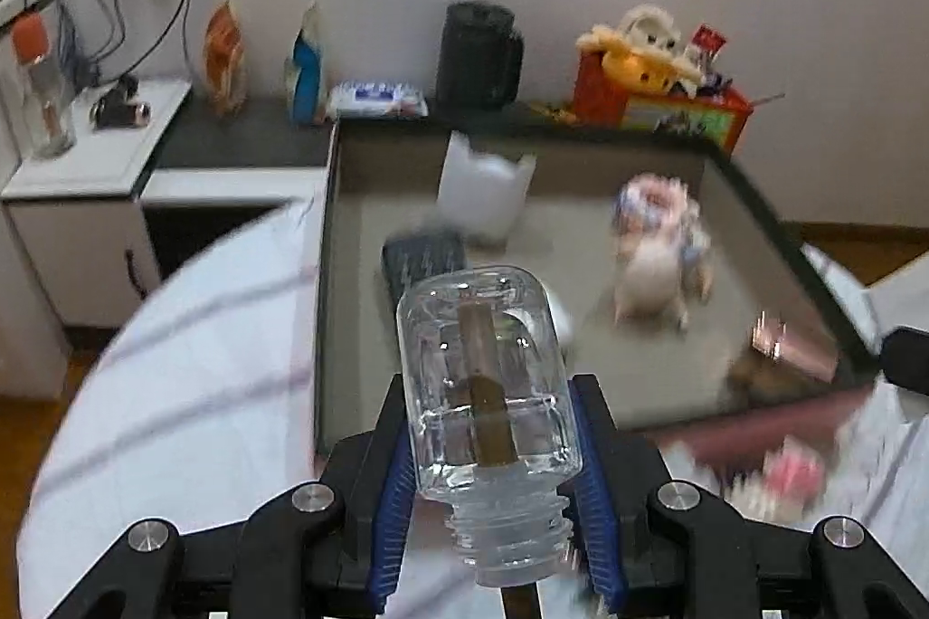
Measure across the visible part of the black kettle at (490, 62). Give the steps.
Physical size ≈ 15.9 cm
Endpoints: (438, 56), (521, 66)
Size in pixels = √((521 - 438)² + (66 - 56)²) = 84 px
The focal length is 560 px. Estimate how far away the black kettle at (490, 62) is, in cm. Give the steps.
Depth = focal length × physical size / size in pixels = 560 × 15.9 / 84 = 106.0 cm
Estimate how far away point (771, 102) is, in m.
1.32
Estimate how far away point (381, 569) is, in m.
0.07
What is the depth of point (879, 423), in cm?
27.8
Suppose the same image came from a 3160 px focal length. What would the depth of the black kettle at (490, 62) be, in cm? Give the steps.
Depth = focal length × physical size / size in pixels = 3160 × 15.9 / 84 = 598.1 cm
